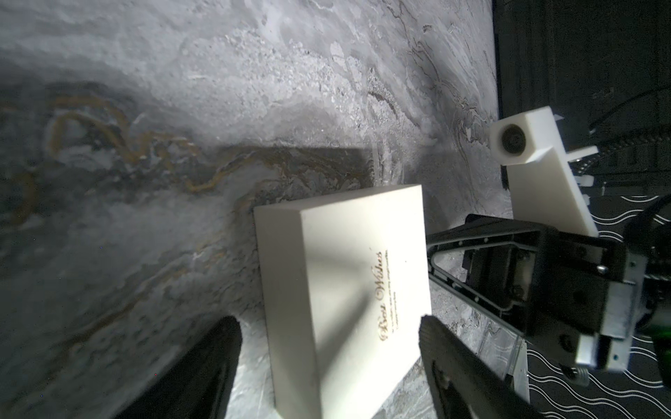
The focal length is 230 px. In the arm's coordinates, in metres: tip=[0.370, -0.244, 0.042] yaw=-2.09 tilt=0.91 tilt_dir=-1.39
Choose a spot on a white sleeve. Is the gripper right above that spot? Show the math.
White sleeve: at (344, 261)
Where the gripper would land: (330, 330)
Gap right in the picture ≈ 0.002 m
Gap up in the picture ≈ 0.027 m
Picture right, in the arm's axes = (cos(yaw), sin(yaw)) = (cos(-2.09), sin(-2.09)) = (-0.496, -0.868)
Picture up, in the arm's axes = (-sin(yaw), cos(yaw)) = (0.868, -0.496)
Move = gap right × picture right + gap up × picture up = 0.002 × (-0.496, -0.868) + 0.027 × (0.868, -0.496) = (0.022, -0.015) m
New position = tip + move = (0.370, -0.244) + (0.022, -0.015) = (0.392, -0.259) m
Distance to move = √(0.022² + (-0.015)²) = 0.027 m
Lined up (within 0.02 m)? 0.027 ≥ 0.02, so no
